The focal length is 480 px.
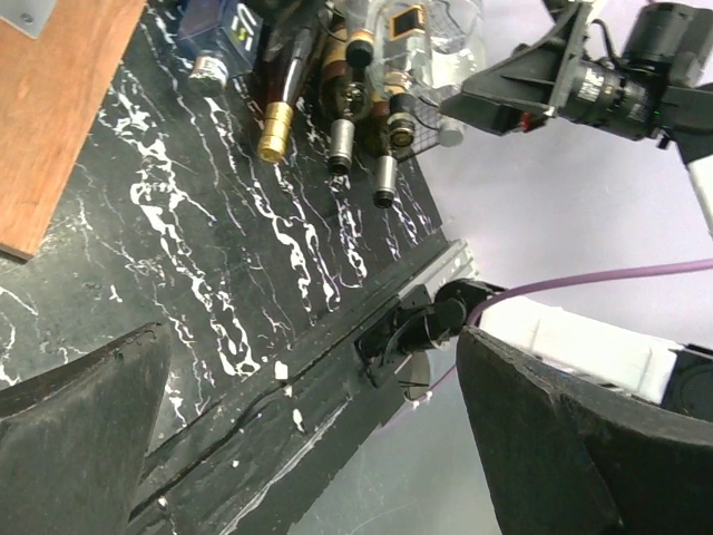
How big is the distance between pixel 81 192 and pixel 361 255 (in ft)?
1.22

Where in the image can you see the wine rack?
(426, 125)

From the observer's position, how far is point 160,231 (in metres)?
0.44

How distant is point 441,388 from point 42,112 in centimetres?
62.5

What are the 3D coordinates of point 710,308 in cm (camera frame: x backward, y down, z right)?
(-75.7, 6.1, 52.8)

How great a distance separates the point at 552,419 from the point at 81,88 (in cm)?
44.5

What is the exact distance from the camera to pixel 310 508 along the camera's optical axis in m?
0.50

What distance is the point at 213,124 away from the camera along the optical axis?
517 millimetres

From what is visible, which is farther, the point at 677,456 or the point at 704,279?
the point at 704,279

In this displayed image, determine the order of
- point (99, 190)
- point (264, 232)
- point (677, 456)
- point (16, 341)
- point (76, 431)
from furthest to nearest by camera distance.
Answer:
1. point (264, 232)
2. point (99, 190)
3. point (16, 341)
4. point (76, 431)
5. point (677, 456)

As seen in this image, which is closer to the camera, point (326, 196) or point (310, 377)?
point (310, 377)

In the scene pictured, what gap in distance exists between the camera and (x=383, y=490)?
59.8 centimetres

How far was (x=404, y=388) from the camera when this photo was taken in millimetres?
678

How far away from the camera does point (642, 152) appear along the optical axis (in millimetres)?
715

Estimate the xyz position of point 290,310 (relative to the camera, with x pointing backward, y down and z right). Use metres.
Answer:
(-0.545, 0.049, -0.077)

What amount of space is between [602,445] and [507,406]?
0.04 m

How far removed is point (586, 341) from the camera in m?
0.52

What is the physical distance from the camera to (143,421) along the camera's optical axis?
121 millimetres
